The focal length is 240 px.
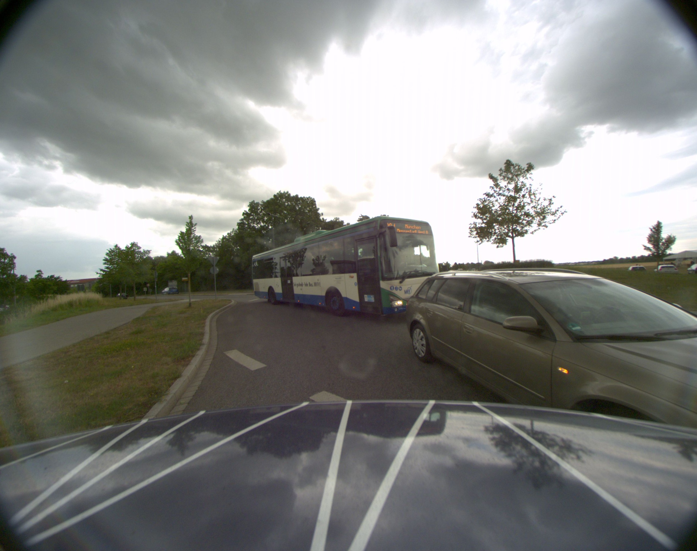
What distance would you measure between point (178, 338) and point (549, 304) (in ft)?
26.8

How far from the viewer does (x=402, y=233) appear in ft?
23.4

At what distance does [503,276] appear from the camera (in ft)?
44.5

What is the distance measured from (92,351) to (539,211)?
24.4m

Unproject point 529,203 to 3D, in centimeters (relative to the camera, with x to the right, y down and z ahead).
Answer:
(1132, -472, 1544)

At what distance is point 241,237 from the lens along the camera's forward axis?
39.2 m

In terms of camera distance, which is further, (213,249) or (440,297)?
(213,249)

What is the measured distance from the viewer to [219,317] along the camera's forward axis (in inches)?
423

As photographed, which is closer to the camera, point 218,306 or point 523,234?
point 218,306

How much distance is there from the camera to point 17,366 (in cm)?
504

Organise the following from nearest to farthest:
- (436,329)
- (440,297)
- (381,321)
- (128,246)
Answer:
1. (436,329)
2. (440,297)
3. (381,321)
4. (128,246)

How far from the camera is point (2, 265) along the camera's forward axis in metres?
19.8

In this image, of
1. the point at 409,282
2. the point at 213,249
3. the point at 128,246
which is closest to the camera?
the point at 409,282

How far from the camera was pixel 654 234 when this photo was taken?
979 inches

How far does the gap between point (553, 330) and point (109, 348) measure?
905 centimetres

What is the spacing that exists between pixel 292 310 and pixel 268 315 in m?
1.31

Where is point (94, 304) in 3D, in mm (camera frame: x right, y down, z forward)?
(-19462, 2033, 18662)

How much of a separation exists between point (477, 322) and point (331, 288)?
19.4 ft

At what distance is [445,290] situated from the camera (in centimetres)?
356

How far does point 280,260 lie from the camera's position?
38.7ft

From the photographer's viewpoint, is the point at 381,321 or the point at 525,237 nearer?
the point at 381,321

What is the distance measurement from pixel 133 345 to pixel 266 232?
127ft

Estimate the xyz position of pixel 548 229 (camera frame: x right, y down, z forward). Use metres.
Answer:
(13.29, -3.26, 16.39)
